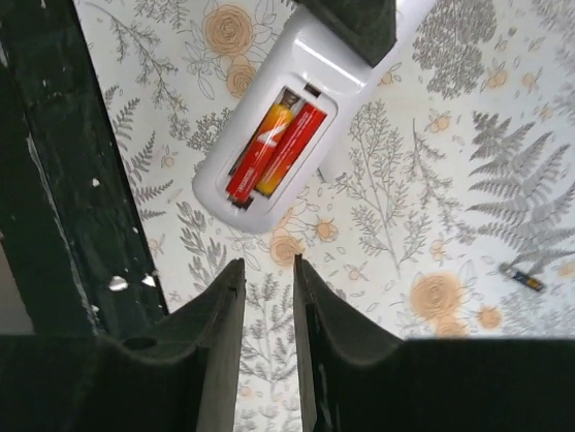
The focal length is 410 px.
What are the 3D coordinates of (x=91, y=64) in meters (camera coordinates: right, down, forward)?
(-0.161, -0.124, 0.324)

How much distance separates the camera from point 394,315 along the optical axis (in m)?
0.370

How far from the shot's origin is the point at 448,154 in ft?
1.144

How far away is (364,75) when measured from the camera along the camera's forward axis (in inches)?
6.33

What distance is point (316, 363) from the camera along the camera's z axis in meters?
0.079

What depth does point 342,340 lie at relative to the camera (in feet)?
0.249

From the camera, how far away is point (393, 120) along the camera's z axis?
0.342m

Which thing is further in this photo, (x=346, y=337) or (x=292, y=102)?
(x=292, y=102)

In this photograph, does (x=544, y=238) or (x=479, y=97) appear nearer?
(x=479, y=97)

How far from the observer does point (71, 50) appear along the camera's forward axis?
1.053ft

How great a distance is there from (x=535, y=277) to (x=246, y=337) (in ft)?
0.874

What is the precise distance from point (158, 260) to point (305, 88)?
239 millimetres

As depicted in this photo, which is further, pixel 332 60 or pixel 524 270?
pixel 524 270

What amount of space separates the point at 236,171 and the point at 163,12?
0.216 metres

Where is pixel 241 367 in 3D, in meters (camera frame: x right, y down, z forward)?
(-0.043, 0.139, 0.370)

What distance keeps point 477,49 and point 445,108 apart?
0.053m

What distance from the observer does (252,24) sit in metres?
0.323

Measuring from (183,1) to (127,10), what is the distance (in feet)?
0.149

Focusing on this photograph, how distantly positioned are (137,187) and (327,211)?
0.534 ft

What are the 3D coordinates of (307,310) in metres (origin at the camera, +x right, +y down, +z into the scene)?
(0.005, 0.022, 0.096)

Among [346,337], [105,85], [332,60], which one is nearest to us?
[346,337]

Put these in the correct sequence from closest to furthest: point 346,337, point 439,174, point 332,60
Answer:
point 346,337 < point 332,60 < point 439,174

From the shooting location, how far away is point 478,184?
1.163 ft
